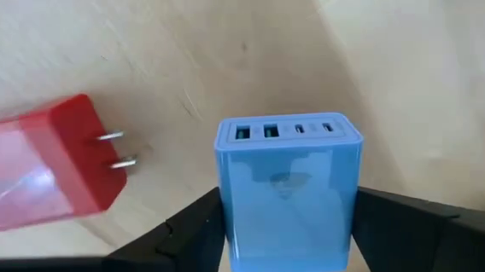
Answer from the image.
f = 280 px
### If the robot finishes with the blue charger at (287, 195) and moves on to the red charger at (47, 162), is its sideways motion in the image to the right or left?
left

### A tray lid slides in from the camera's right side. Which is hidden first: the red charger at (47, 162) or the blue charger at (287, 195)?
the blue charger

